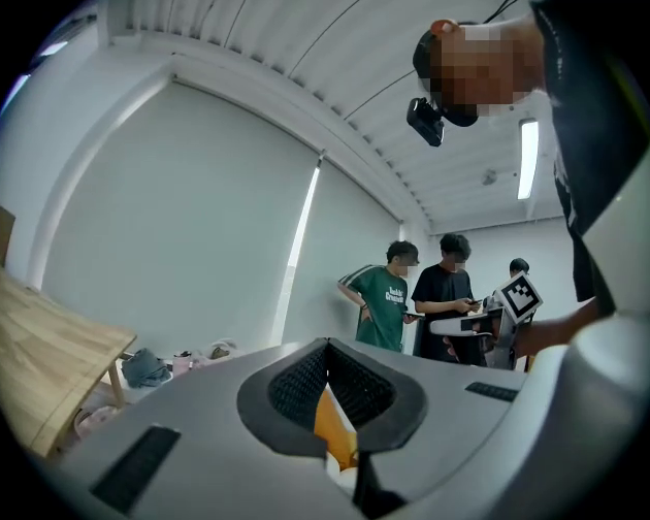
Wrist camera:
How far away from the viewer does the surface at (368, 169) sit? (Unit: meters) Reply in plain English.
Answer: The surface at (368, 169) sits about 1.75 m away.
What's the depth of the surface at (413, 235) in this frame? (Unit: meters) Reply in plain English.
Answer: Somewhere near 2.37 m.
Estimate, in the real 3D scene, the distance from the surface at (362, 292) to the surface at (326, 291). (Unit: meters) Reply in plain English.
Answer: approx 0.37 m
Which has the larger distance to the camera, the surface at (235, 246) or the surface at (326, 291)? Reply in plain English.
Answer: Farther: the surface at (326, 291)
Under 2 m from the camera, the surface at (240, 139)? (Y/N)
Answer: Y
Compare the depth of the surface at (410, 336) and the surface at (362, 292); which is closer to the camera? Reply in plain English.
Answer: The surface at (362, 292) is closer.
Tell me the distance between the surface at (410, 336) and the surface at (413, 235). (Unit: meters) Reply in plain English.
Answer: Approximately 1.66 m.
